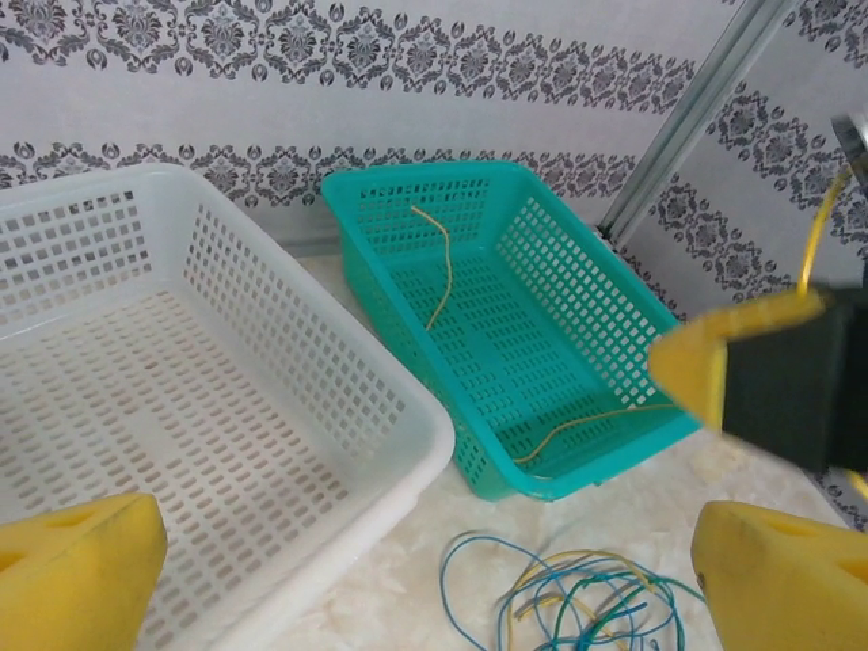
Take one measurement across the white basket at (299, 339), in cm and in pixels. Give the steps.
True span ≈ 22.9 cm
Edge pixels: (55, 508), (293, 259)
Apparent span = √((293 − 55)² + (508 − 259)²) = 344 px
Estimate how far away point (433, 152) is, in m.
0.59
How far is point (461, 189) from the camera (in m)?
0.59
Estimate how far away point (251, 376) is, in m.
0.45
